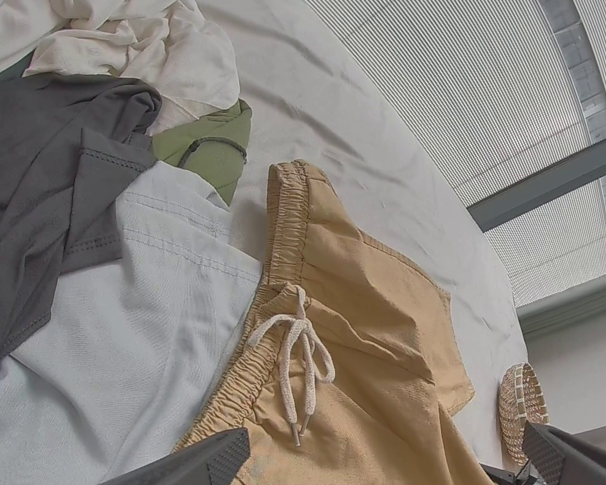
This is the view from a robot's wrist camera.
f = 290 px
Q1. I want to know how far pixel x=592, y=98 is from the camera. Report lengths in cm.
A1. about 81.8 cm

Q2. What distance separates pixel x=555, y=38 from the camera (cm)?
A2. about 75.1 cm

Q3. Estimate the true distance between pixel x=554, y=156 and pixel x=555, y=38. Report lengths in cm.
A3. about 55.0 cm

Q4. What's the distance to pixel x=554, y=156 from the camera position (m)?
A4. about 1.045 m

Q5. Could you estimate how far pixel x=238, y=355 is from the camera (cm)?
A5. about 22.1 cm

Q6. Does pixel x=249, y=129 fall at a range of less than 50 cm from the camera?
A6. yes

